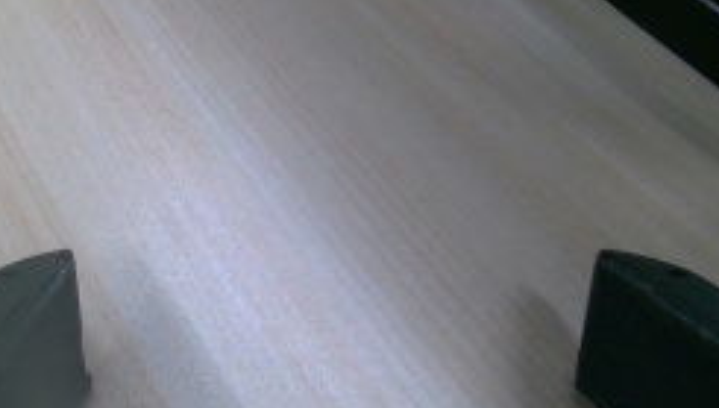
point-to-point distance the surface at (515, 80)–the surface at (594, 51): 0.020 m.
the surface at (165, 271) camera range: 0.108 m.
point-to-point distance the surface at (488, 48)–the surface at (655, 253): 0.054 m.
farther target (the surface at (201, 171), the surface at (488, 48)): The surface at (488, 48).
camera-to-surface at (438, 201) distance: 0.121 m.
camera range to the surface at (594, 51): 0.145 m.
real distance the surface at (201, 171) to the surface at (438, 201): 0.045 m.
